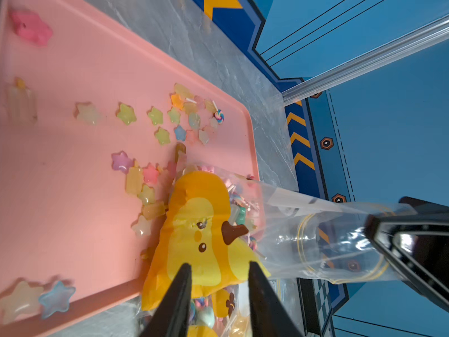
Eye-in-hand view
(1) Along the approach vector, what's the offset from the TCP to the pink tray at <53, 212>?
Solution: 2.1 inches
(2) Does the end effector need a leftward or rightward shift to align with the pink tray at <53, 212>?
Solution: Left
